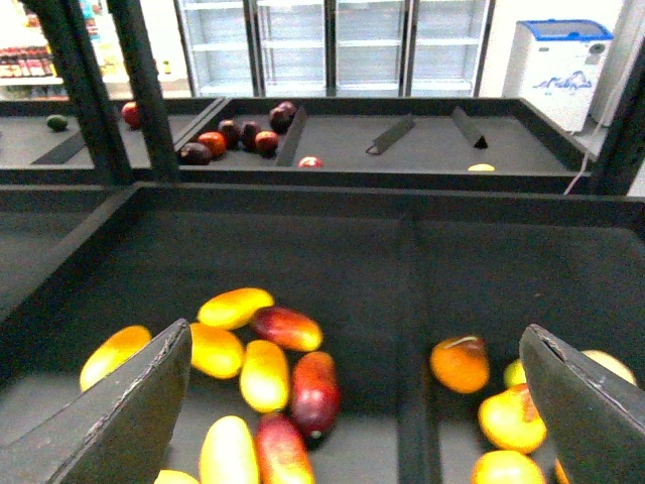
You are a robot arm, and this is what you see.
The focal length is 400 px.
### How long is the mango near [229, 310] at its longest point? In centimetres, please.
12.3 cm

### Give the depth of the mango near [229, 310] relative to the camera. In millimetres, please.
649 mm

